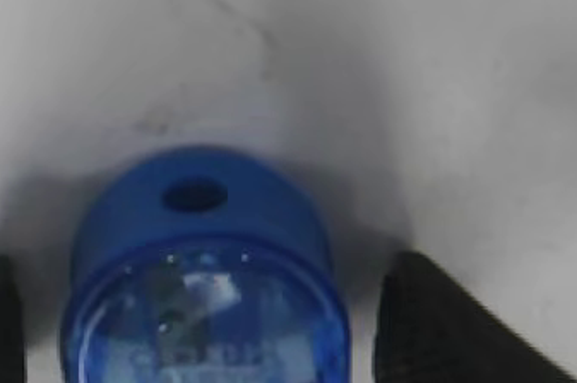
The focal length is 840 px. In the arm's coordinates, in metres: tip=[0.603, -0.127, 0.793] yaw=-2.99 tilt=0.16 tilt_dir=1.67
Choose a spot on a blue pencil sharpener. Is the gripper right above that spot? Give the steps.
Blue pencil sharpener: at (206, 332)
Spot straight below the gripper: (195, 280)
Error right in the image ≈ 0.002 m
Error up in the image ≈ 0.011 m (measured parallel to the ground, though from here the point appears below the landing spot)
Image right, in the arm's axes = (cos(yaw), sin(yaw)) = (cos(-2.99), sin(-2.99)) = (-0.989, -0.151)
Image up, in the arm's axes = (-sin(yaw), cos(yaw)) = (0.151, -0.989)
Move = error right · image right + error up · image up = 0.002 · (-0.989, -0.151) + 0.011 · (0.151, -0.989) = (0.000, -0.011) m
Target = tip + move = (0.603, -0.127) + (0.000, -0.011) = (0.603, -0.138) m
Distance to move = √(0.000² + (-0.011)²) = 0.011 m
Lined up (within 0.02 m)? 0.011 < 0.02, so yes
